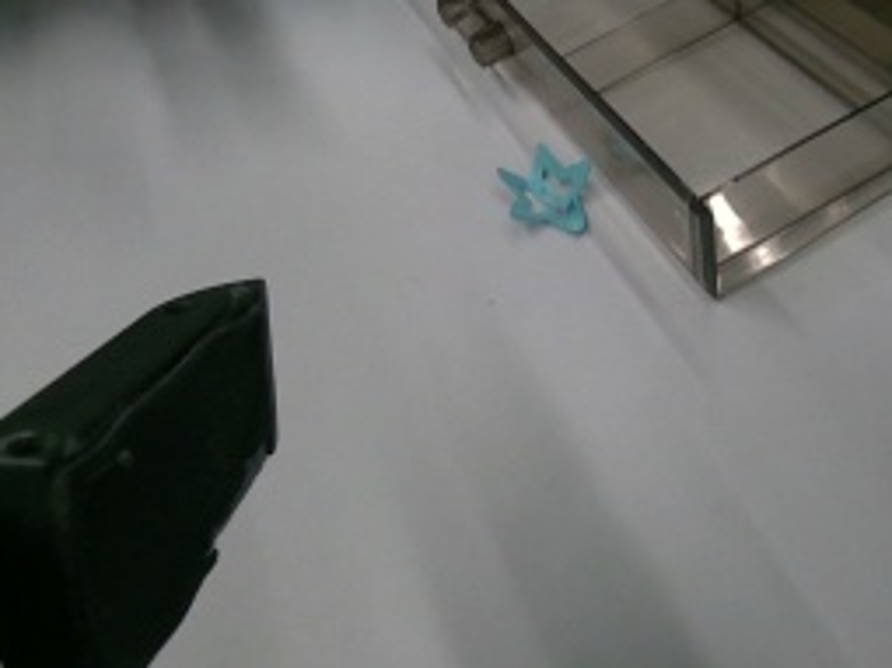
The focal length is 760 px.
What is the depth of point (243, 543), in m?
0.159
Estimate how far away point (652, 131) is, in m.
0.211
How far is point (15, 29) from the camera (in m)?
0.313
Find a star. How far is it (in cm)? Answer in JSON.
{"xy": [550, 194], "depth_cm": 20.4}
